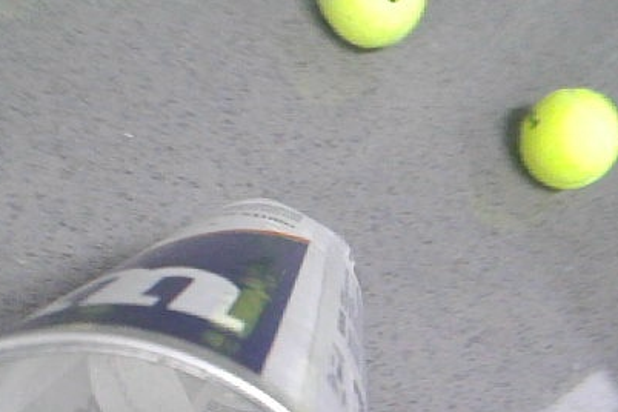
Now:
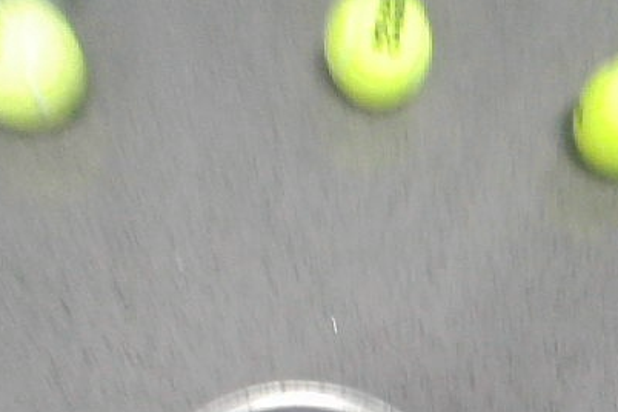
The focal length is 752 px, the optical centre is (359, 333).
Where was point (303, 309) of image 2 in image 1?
hidden
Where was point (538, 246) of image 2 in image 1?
[468, 229]
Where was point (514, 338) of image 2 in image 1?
[432, 308]
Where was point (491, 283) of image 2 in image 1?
[422, 251]
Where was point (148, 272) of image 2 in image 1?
[95, 139]
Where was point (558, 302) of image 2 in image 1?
[474, 285]
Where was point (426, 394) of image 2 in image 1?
hidden
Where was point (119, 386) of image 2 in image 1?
[46, 251]
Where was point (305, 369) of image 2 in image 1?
hidden
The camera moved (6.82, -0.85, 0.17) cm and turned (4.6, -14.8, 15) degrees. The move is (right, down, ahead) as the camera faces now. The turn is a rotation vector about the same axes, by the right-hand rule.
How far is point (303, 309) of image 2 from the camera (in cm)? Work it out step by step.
Same point in image 1: hidden, so can't triangulate
Estimated depth ≈ 41.8 cm
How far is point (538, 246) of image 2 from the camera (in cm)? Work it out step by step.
Same point in image 1: (468, 229)
Lens distortion: small
Without the rotation = (468, 229) rotated by (-4.6, 14.8, -15) degrees = (649, 232)
Shift in x = 649 − 538 = 111 px
Pixels from centre = 649 − 359 = 290 px
Depth = (focal length × move right − pixels from centre × move ahead) / shift = (752 × 6.82 − 290 × 0.17) / 111 = (5128.64 − 49.3) / 111 = 5079.34 / 111 = 45.8 cm
